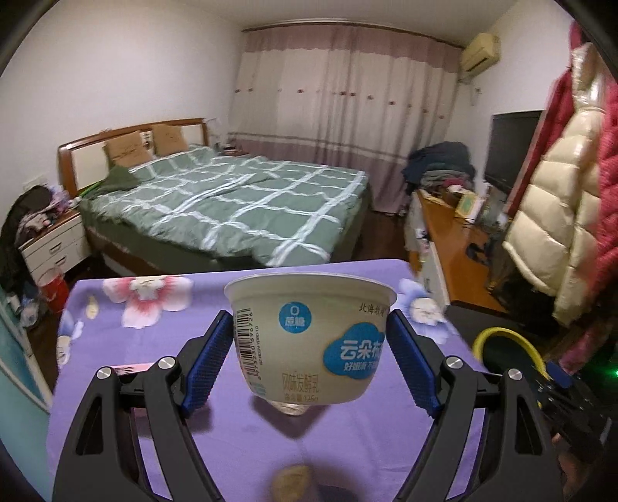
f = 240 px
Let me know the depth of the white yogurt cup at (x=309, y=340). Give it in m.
0.085
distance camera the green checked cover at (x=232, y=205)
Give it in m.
1.123
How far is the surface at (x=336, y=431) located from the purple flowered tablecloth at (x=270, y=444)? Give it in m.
0.068
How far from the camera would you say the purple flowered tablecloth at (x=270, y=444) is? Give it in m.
0.177
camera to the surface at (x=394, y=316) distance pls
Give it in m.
0.101
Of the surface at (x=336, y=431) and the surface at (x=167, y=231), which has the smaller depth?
surface at (x=336, y=431)
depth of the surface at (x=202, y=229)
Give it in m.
0.876
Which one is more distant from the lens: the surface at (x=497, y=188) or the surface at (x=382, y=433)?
surface at (x=497, y=188)
